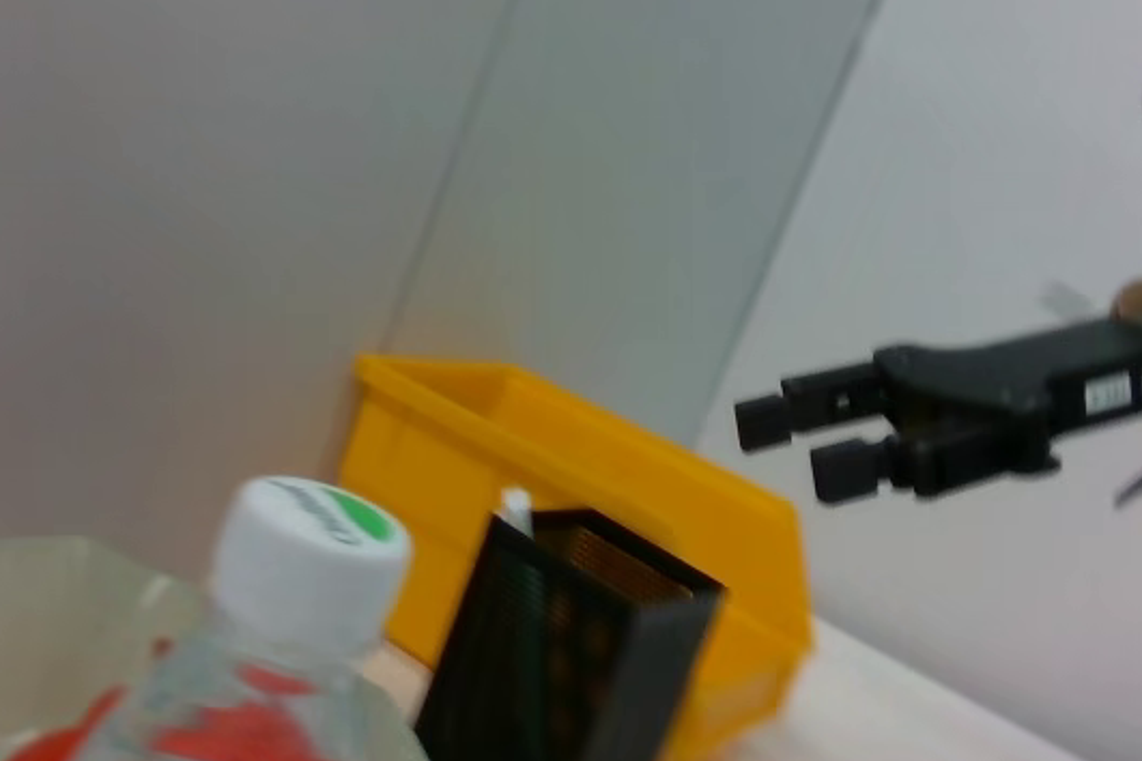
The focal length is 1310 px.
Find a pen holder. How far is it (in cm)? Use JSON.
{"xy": [579, 626], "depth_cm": 46.4}
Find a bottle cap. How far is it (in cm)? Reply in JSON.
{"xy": [312, 560], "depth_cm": 21.0}
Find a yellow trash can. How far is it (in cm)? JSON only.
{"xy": [450, 433], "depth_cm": 59.9}
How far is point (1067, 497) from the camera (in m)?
0.86
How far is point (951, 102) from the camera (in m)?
0.91
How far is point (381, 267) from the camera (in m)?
0.62
